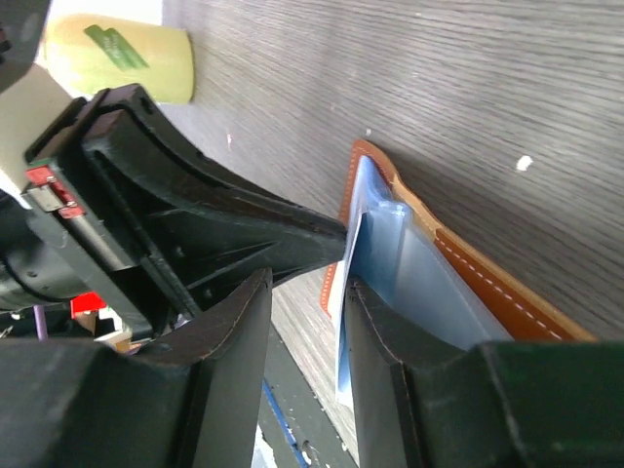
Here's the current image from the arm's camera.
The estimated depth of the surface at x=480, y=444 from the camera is 3.6 centimetres.
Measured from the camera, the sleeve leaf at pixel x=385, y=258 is 14.0 centimetres away.
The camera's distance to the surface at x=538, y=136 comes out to 11.8 centimetres.
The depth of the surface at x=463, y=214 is 14.4 centimetres.
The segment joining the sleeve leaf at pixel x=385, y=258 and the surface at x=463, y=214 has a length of 3.5 centimetres.
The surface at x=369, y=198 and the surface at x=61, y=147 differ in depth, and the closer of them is the surface at x=61, y=147.
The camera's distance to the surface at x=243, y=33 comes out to 30.2 centimetres.
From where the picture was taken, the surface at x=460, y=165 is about 14.4 centimetres away.
